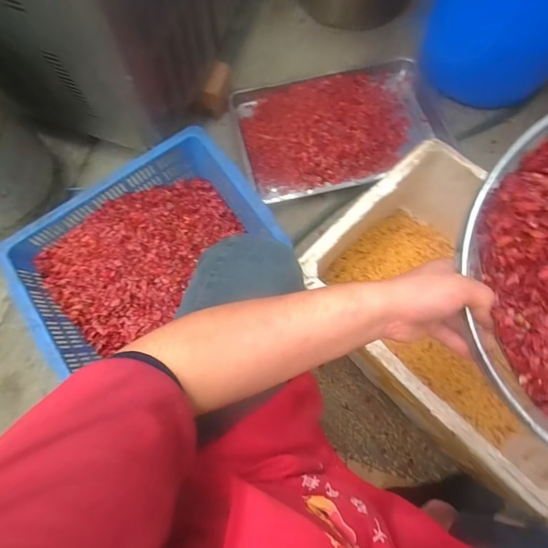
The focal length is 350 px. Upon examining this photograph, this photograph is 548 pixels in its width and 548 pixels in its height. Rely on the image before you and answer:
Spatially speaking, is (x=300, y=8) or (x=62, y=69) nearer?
(x=62, y=69)

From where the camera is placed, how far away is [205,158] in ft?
2.808

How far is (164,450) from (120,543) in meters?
0.054

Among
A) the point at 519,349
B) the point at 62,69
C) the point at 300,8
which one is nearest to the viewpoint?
the point at 519,349

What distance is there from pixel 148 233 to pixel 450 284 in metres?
0.687

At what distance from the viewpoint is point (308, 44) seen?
45.45 inches

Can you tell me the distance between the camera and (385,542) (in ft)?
1.289

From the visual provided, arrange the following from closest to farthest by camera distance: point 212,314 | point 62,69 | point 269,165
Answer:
point 212,314 → point 62,69 → point 269,165

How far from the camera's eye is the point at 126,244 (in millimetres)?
794

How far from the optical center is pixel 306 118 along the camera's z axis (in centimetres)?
97.6

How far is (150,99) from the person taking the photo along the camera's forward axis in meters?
0.739

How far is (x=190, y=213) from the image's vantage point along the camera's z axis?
33.97 inches

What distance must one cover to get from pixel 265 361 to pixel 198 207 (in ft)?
2.183

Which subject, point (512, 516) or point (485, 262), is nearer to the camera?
point (485, 262)

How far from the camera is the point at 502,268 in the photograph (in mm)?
378

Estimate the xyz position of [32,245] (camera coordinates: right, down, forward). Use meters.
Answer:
(-0.553, -0.064, 0.793)

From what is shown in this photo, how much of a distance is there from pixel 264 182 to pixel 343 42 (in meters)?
0.615

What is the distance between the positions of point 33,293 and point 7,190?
0.233 meters

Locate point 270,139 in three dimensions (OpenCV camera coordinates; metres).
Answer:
(-0.009, -0.388, 0.998)

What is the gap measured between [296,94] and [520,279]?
34.79 inches

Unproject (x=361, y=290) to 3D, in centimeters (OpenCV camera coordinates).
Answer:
(7.6, 1.5, 30.3)

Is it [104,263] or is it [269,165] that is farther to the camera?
[269,165]

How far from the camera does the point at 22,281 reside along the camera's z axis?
77.9 cm
